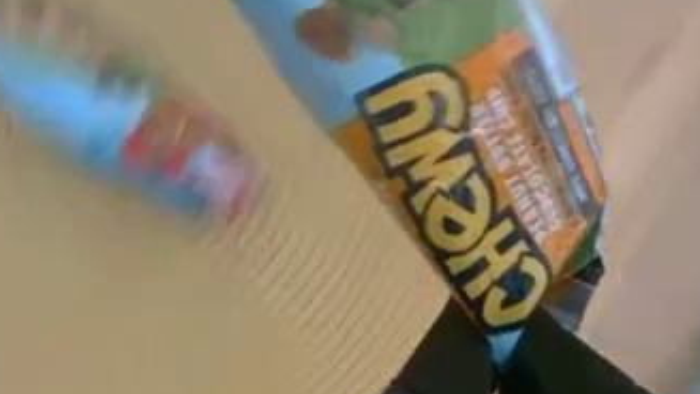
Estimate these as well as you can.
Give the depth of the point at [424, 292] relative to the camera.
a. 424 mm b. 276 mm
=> b
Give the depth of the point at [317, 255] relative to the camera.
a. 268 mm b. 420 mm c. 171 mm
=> a
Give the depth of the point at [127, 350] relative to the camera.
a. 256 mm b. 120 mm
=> a
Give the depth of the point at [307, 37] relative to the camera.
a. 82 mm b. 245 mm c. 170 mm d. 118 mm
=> a
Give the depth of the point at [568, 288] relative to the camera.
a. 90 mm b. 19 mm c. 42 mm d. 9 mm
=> a
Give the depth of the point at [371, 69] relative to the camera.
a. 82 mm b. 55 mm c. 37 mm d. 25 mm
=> a
